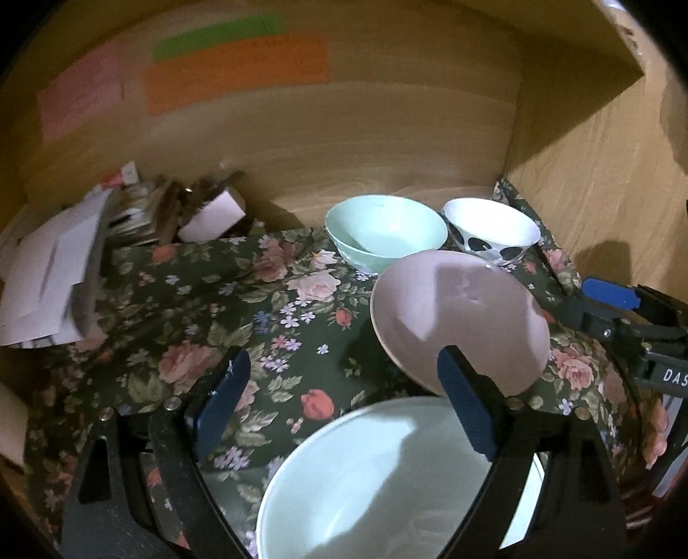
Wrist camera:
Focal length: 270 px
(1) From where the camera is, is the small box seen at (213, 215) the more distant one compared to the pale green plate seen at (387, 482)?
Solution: Yes.
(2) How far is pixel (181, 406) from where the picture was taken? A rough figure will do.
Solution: 6 centimeters.
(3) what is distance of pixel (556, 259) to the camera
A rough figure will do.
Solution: 28 centimeters.
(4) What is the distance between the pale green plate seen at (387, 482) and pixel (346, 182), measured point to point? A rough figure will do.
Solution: 33 centimeters.
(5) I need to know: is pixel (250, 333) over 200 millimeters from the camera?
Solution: Yes.
